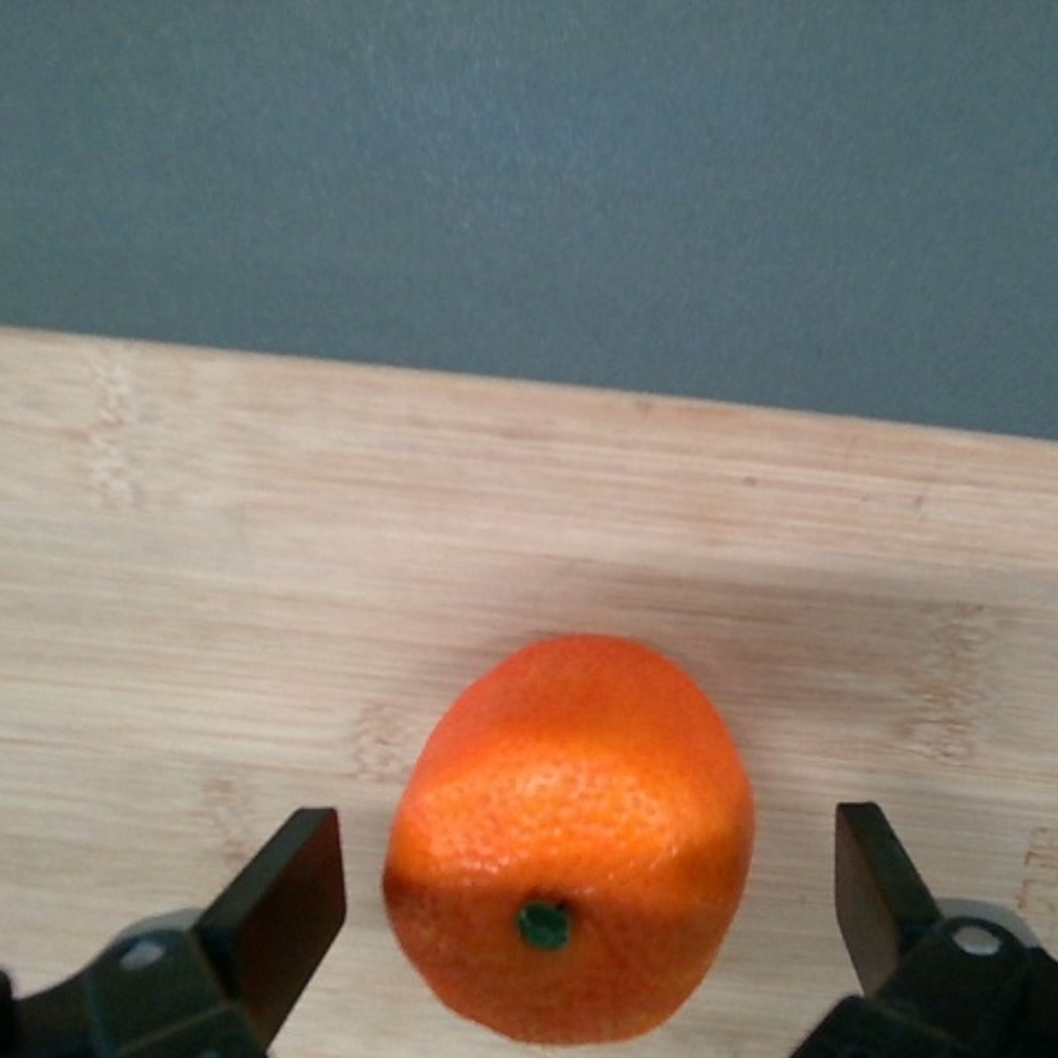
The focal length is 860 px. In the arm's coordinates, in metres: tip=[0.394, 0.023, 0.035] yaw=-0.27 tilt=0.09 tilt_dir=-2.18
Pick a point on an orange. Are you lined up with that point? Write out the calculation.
Orange: at (567, 860)
Spot straight below the gripper: (592, 861)
Offset right in the picture ≈ -0.001 m
Offset up in the picture ≈ 0.017 m
Picture right, in the arm's axes = (cos(yaw), sin(yaw)) = (cos(-0.27), sin(-0.27)) = (0.964, -0.267)
Picture up, in the arm's axes = (-sin(yaw), cos(yaw)) = (0.267, 0.964)
Move = offset right * picture right + offset up * picture up = -0.001 * (0.964, -0.267) + 0.017 * (0.267, 0.964) = (0.004, 0.017) m
Goal = tip + move = (0.394, 0.023) + (0.004, 0.017) = (0.398, 0.040) m
Length of the move = sqrt(0.004^2 + 0.017^2) = 0.017 m
Lined up (within 0.02 m)? 0.017 < 0.02, so yes
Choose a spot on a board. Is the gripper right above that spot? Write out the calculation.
Board: at (225, 571)
Spot straight below the gripper: (592, 861)
Offset right in the picture ≈ -0.081 m
Offset up in the picture ≈ 0.051 m
Picture right, in the arm's axes = (cos(yaw), sin(yaw)) = (cos(-0.27), sin(-0.27)) = (0.964, -0.267)
Picture up, in the arm's axes = (-sin(yaw), cos(yaw)) = (0.267, 0.964)
Move = offset right * picture right + offset up * picture up = -0.081 * (0.964, -0.267) + 0.051 * (0.267, 0.964) = (-0.064, 0.071) m
Goal = tip + move = (0.394, 0.023) + (-0.064, 0.071) = (0.330, 0.094) m
Length of the move = sqrt((-0.064)^2 + 0.071^2) = 0.096 m
Lined up (within 0.02 m)? 0.096 >= 0.02, so no
